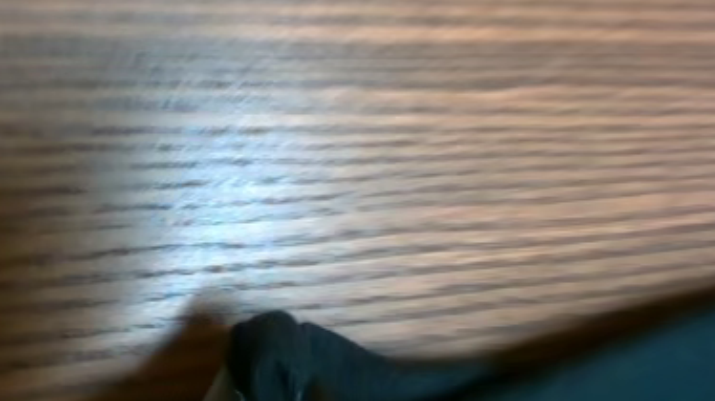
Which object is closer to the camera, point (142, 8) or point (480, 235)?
point (142, 8)

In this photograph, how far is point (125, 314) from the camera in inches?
4.20

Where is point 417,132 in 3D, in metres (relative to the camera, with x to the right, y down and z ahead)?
(0.012, -0.014, 0.133)

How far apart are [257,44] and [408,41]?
34 mm

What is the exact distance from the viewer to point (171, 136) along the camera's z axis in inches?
4.39

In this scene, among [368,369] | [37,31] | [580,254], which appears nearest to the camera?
[37,31]

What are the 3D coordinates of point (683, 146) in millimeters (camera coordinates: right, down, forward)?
(80, -14, 165)

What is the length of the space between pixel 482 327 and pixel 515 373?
0.013m

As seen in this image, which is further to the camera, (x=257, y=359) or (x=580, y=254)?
(x=580, y=254)

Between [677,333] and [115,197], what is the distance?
0.133 metres

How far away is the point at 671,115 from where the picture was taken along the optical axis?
16.4cm

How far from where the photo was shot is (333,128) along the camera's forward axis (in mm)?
125

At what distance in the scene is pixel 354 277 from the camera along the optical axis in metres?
0.126

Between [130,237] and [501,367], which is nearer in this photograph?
[130,237]

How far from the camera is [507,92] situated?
144 mm

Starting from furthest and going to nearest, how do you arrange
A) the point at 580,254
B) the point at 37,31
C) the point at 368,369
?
1. the point at 580,254
2. the point at 368,369
3. the point at 37,31

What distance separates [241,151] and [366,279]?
0.036 metres

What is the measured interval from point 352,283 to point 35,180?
6.3 centimetres

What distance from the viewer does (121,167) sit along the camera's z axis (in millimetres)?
108

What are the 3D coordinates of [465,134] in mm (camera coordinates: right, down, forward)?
(23, -14, 138)

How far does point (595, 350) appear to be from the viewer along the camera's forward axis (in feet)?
0.492

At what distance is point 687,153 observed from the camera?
0.543 ft

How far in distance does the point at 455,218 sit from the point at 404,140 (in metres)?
0.020
